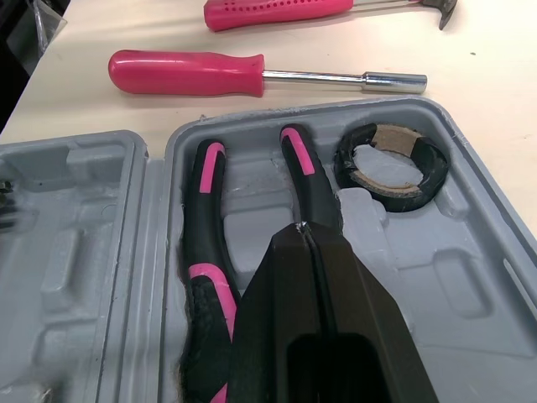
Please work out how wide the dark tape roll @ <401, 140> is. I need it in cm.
Measured across, the dark tape roll @ <401, 140> comes to 4.3cm.
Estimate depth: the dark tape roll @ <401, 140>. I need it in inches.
In this image, the depth of the dark tape roll @ <401, 140> is roughly 5.7in.
